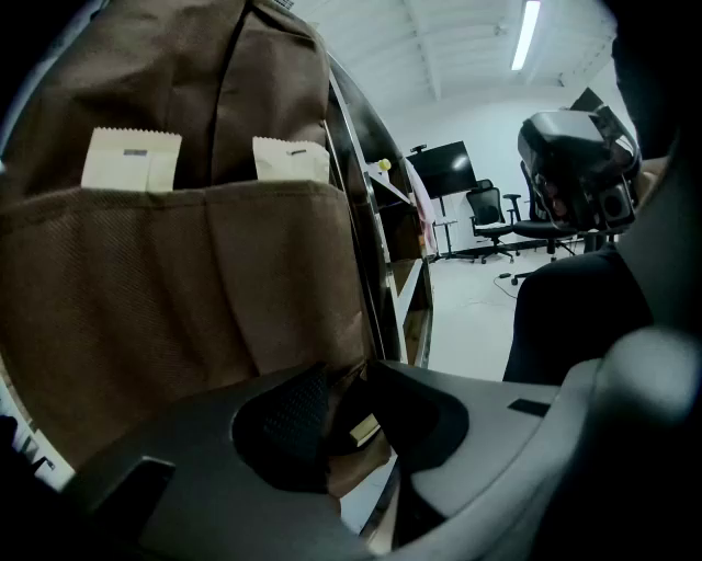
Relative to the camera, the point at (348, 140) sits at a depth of 15.3 cm.
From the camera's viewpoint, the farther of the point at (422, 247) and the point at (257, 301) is the point at (422, 247).
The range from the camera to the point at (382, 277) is 20.8 cm.
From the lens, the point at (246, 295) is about 7.8 cm away.
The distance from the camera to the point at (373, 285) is 21.5 cm.
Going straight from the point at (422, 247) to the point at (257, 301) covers 93.0 cm.
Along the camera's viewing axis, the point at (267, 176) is 8.1 cm out.
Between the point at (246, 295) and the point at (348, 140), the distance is 18.8 cm.
